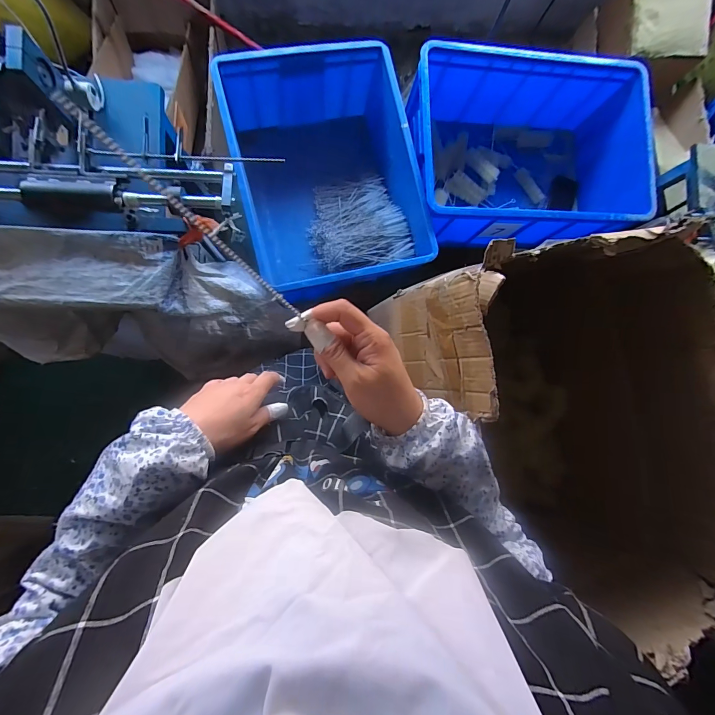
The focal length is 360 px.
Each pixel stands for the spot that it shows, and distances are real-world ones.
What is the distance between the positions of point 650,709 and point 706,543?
62.9 cm

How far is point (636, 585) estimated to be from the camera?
27.07 inches

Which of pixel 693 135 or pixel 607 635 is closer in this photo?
pixel 607 635

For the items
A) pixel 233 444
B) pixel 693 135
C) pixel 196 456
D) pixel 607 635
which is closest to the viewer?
pixel 607 635

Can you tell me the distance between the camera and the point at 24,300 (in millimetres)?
621

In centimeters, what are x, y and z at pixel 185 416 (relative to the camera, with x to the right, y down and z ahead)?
(-14.7, 5.0, 30.6)

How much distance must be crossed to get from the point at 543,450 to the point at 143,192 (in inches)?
37.25

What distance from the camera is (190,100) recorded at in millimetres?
1054

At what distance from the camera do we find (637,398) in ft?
2.136

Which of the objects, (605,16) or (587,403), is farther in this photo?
(605,16)

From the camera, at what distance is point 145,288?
646 mm

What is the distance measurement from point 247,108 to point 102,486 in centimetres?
99.0

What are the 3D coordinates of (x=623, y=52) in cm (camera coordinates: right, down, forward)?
(75.9, -87.0, 101.8)

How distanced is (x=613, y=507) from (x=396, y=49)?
1712mm

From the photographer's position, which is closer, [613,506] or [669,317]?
[669,317]

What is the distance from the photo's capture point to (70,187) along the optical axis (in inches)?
21.15

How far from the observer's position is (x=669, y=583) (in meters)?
0.640

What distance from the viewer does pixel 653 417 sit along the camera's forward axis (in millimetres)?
631

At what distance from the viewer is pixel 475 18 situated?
4.281ft

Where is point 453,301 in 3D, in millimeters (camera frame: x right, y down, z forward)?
(125, -73, 466)

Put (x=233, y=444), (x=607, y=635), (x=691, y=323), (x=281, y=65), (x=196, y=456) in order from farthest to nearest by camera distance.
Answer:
1. (x=281, y=65)
2. (x=691, y=323)
3. (x=233, y=444)
4. (x=196, y=456)
5. (x=607, y=635)

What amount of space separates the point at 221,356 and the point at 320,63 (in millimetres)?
727

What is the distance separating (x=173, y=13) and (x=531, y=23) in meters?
1.202
